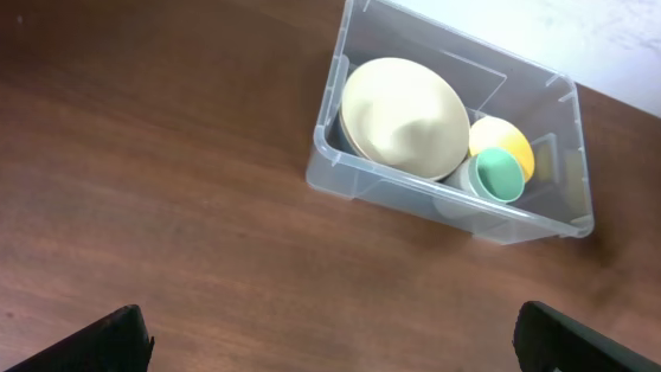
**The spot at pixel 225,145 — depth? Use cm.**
Around 53.6cm.

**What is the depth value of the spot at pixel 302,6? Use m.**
It's roughly 0.673m from the lens.

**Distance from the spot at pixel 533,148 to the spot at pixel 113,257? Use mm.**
Somewhere around 632mm.

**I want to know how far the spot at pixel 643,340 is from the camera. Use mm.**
Around 622mm.

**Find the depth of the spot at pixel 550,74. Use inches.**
Roughly 23.4in from the viewpoint.

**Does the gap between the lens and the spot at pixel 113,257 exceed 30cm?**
Yes.

